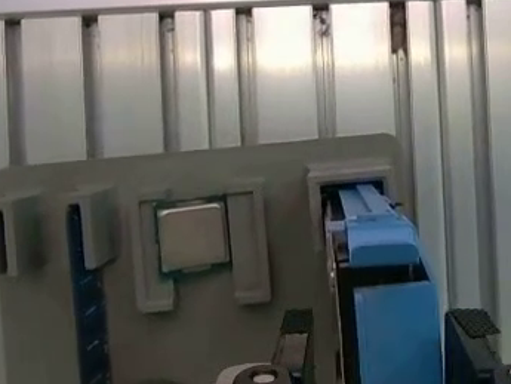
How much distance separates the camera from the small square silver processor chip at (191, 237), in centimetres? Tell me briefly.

The depth is 28.3 centimeters.

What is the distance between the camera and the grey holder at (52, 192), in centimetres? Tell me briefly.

It's 29.1 centimeters away.

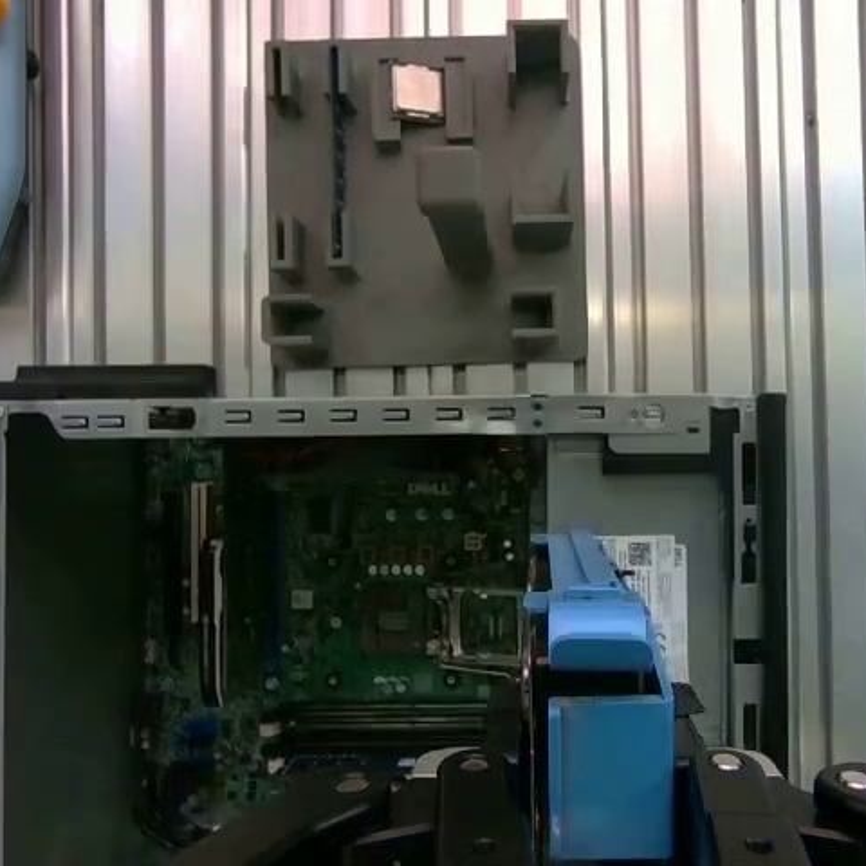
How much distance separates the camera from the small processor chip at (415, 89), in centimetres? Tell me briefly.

The depth is 46.2 centimeters.

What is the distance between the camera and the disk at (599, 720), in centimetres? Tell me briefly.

It's 11.9 centimeters away.

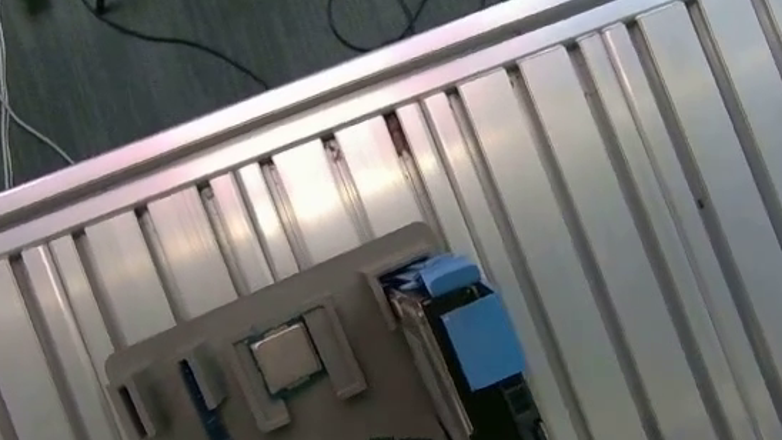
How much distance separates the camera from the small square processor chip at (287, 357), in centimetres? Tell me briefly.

The depth is 31.9 centimeters.

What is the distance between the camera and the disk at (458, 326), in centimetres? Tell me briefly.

It's 17.9 centimeters away.

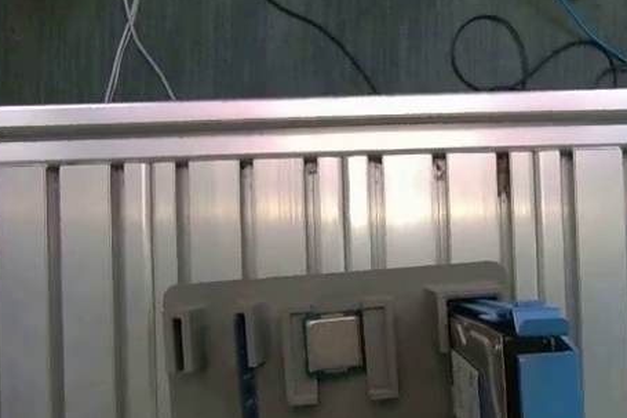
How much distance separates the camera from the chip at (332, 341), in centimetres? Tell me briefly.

The depth is 31.9 centimeters.

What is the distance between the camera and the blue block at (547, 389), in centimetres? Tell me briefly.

It's 17.9 centimeters away.

